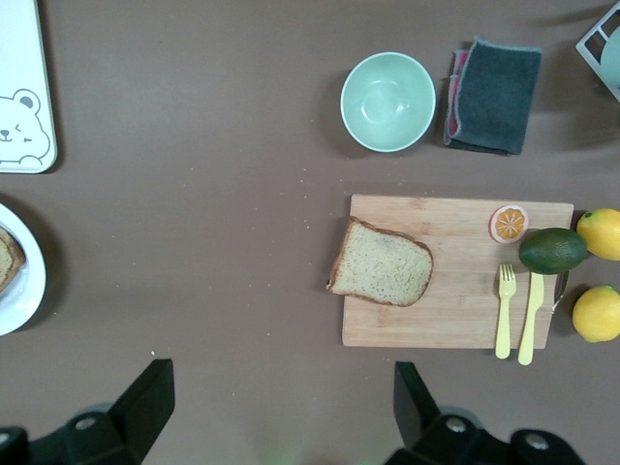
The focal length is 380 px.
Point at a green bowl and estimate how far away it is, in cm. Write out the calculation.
Pixel: (388, 91)
Edges: (387, 52), (387, 151)
Size in pixels = 151 - 52 = 99 px
True size ≈ 12.0 cm
Depth = focal length × true size / size in pixels = 380 × 12.0 / 99 = 46.1 cm
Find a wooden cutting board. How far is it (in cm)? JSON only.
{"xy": [455, 314], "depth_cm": 58.2}
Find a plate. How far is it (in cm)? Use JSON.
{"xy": [20, 297], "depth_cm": 54.8}
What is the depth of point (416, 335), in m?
0.589
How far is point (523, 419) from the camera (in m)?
0.644
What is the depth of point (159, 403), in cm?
13.5
